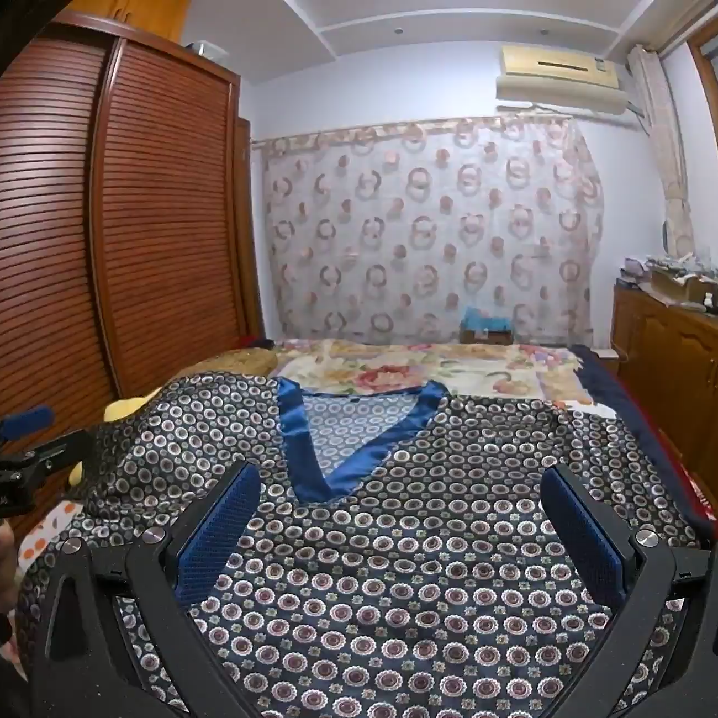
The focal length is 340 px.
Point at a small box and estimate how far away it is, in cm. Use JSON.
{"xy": [486, 331], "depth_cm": 197.4}
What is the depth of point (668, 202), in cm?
137.7
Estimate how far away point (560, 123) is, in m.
1.57
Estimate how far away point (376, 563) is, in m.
0.22
